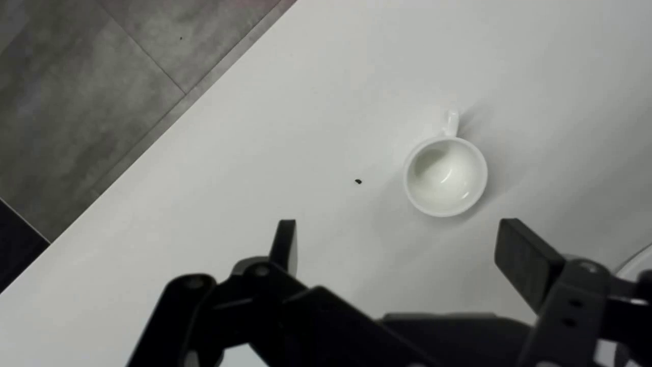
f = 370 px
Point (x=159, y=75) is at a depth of 108.7 centimeters.
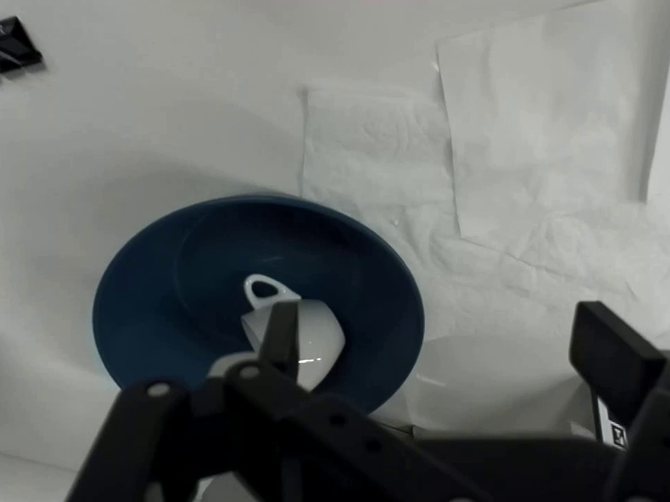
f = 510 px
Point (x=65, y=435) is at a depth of 40.7 centimeters.
